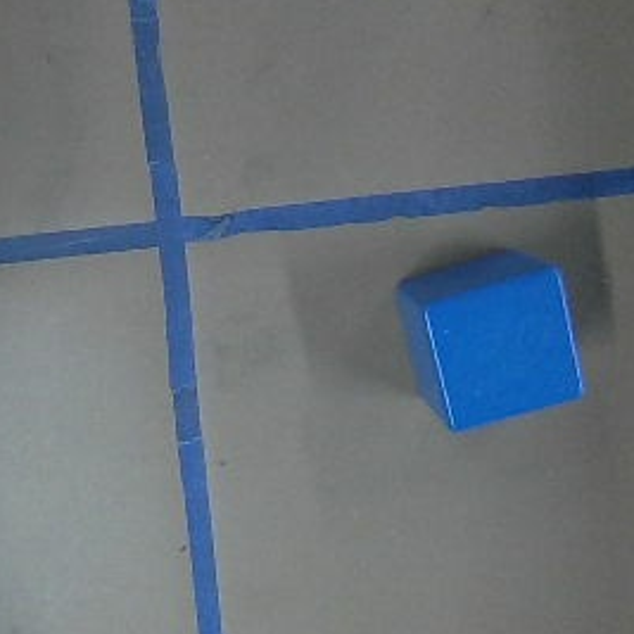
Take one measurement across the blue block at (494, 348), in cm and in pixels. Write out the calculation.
True size ≈ 6.1 cm
Endpoints: (471, 262), (512, 415)
Size in pixels = √((512 - 471)² + (415 - 262)²) = 158 px
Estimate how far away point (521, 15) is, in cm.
40.0
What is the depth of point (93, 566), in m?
0.46
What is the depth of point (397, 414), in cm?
44.3
